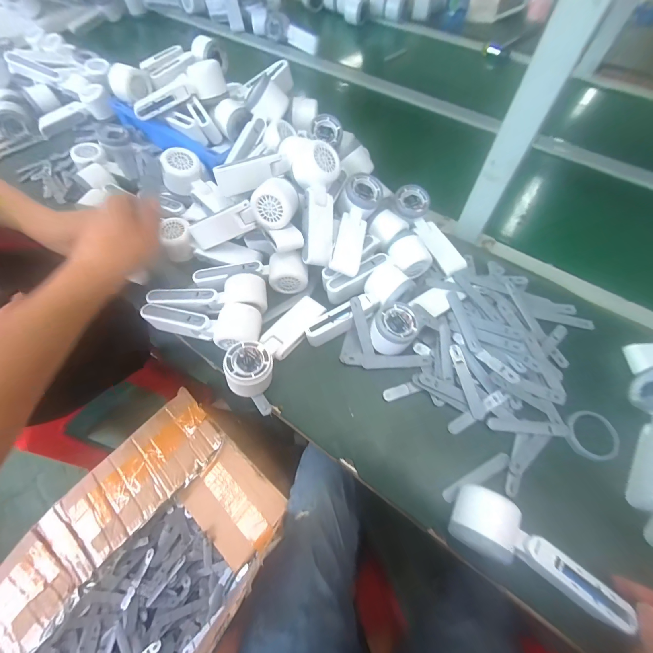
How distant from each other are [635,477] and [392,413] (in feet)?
0.899

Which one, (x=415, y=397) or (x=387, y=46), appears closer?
(x=415, y=397)

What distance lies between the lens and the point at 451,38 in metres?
0.864

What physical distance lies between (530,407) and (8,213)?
74.1cm

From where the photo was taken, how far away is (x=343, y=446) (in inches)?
14.83

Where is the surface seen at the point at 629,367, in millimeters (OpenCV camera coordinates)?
(407, 55, 413)

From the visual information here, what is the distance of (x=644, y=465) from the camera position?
1.137 ft

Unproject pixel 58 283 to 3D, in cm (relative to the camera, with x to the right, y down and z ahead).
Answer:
(-23.8, -3.8, 27.3)

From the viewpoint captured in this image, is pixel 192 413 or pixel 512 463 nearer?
pixel 512 463

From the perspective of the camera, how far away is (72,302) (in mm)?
282

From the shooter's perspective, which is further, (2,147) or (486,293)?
(2,147)

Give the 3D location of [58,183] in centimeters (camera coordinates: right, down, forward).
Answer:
(-51.9, -27.7, 59.7)

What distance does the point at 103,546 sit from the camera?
0.533 metres

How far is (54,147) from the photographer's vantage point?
0.654 metres

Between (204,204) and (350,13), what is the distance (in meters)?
0.894

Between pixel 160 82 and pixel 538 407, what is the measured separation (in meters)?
0.827

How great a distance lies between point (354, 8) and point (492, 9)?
0.480m

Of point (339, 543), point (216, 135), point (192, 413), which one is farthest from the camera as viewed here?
point (192, 413)

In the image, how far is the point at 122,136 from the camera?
0.602 meters

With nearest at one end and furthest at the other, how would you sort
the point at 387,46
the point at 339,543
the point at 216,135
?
the point at 339,543
the point at 216,135
the point at 387,46

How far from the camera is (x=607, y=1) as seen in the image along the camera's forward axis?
0.255 meters

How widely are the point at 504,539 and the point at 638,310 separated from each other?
0.384 m

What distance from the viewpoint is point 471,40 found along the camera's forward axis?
840mm
